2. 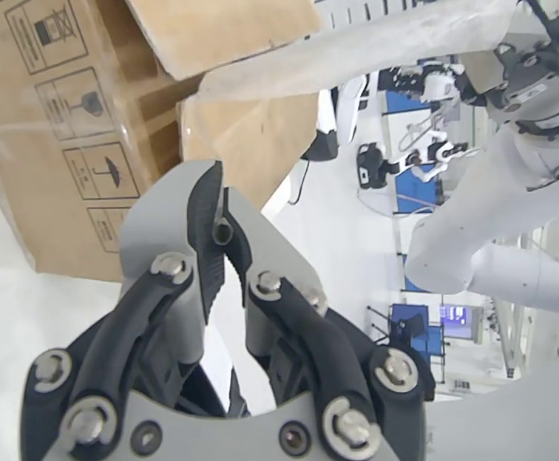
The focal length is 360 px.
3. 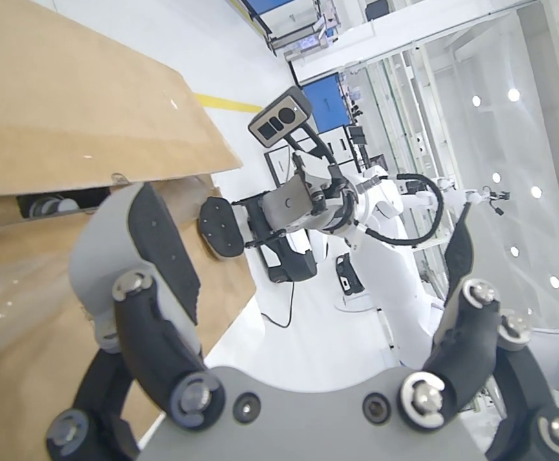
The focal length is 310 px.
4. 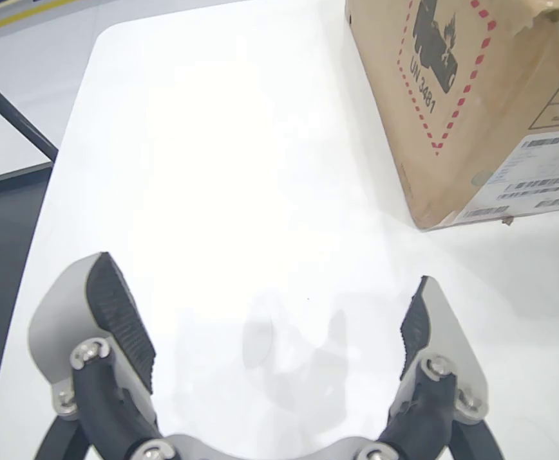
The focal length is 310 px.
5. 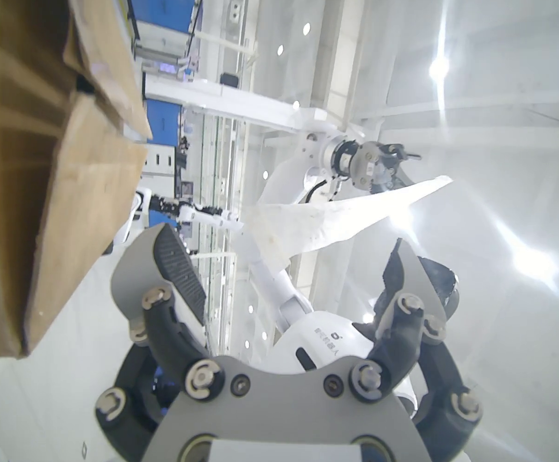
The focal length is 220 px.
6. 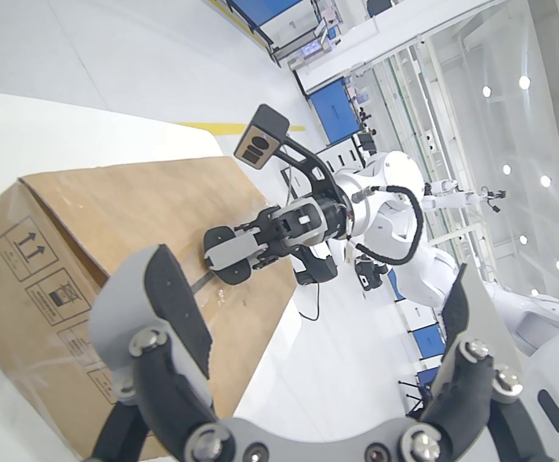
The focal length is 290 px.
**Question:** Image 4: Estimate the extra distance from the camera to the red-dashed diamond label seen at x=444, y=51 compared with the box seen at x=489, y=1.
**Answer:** Approximately 1.7 inches

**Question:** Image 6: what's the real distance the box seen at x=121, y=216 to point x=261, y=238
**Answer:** Approximately 4.4 inches

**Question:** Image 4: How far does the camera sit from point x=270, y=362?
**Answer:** Approximately 8.4 inches

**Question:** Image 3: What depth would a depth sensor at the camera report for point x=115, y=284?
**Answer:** Approximately 3.3 inches

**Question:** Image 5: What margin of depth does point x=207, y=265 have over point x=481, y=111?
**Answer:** Approximately 162.9 inches

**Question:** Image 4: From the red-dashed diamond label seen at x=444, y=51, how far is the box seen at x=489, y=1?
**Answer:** Approximately 1.7 inches

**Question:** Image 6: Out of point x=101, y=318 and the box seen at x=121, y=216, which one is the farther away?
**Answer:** The box seen at x=121, y=216

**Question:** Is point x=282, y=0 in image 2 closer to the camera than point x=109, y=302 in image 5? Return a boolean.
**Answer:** True

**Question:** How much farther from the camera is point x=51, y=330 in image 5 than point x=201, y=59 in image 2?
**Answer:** 57.5 inches

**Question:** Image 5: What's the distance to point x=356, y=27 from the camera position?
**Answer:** Approximately 180.5 inches

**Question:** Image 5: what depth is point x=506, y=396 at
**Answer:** Approximately 104.5 inches

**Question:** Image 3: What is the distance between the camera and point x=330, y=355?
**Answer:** Approximately 132.4 inches

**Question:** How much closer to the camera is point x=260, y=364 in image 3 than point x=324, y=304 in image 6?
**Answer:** 40.6 inches

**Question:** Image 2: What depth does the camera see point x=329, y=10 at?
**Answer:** Approximately 106.8 inches

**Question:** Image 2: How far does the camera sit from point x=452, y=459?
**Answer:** Approximately 18.9 inches

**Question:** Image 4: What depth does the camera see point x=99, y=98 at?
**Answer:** Approximately 14.6 inches

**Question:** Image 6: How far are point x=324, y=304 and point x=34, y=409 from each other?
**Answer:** Approximately 118.1 inches

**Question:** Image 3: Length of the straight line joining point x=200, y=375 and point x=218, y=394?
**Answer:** Approximately 0.2 inches

